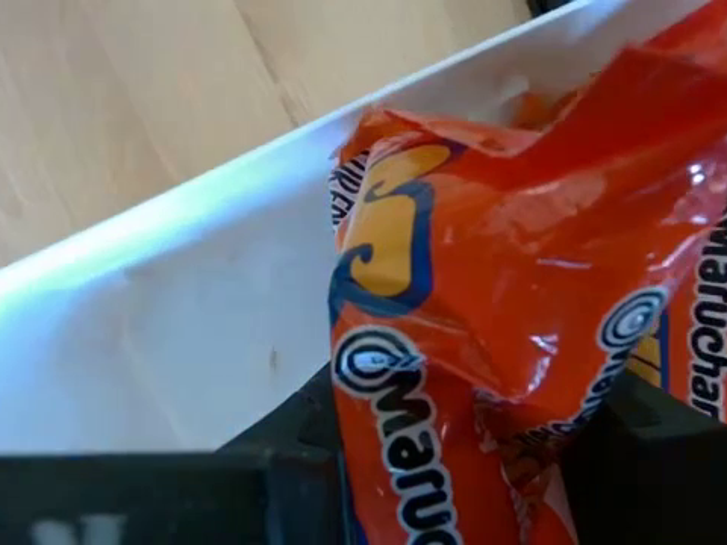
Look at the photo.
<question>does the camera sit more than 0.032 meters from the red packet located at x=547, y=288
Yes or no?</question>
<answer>yes</answer>
